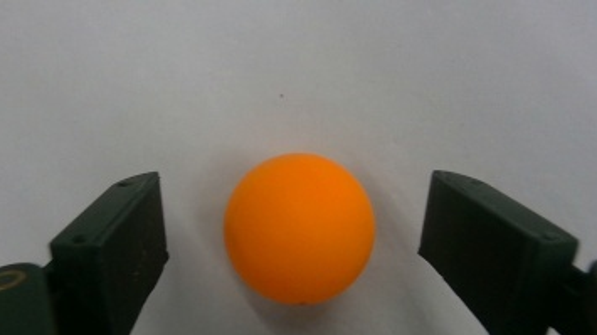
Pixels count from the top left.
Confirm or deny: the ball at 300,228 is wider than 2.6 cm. yes
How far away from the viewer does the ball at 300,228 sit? 8.7 cm
